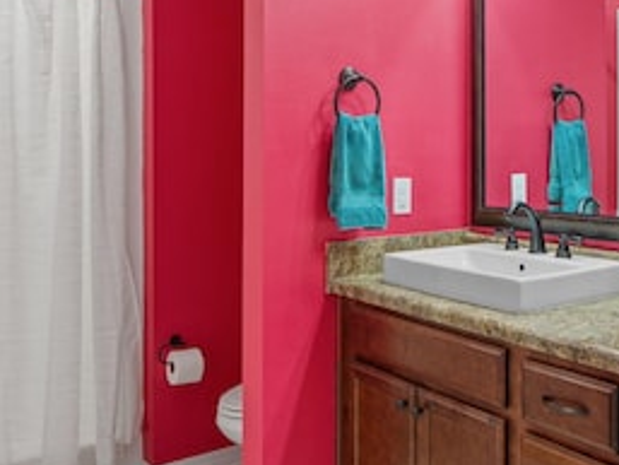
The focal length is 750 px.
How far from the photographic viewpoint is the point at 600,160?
2091mm

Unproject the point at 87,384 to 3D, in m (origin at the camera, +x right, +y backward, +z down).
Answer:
(-0.80, -3.01, 0.55)

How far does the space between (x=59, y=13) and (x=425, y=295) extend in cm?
181

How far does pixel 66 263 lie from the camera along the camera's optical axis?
2956 millimetres

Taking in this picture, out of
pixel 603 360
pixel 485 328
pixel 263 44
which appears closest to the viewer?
pixel 603 360

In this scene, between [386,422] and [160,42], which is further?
[160,42]

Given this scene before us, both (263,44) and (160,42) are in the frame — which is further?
(160,42)

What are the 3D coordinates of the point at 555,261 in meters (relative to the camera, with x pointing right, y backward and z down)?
(0.70, -2.09, 0.08)

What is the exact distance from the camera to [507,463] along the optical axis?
175cm

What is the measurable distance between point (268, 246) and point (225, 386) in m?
1.22

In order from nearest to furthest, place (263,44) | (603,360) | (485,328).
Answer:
1. (603,360)
2. (485,328)
3. (263,44)

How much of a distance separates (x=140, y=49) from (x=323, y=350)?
1.47 metres

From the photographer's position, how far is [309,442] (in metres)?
2.34

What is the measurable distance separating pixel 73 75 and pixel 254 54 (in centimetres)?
104

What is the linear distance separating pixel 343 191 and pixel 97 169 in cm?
118

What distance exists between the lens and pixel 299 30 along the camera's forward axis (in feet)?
7.10

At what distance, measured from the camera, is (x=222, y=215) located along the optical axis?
3.21 metres

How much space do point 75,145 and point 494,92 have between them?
61.8 inches

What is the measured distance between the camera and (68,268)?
2959 millimetres

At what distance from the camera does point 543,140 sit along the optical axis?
228 centimetres

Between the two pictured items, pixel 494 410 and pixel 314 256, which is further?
pixel 314 256

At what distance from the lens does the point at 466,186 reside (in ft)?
8.40

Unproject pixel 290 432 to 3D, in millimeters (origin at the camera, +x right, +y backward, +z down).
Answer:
(-43, -2312, 576)
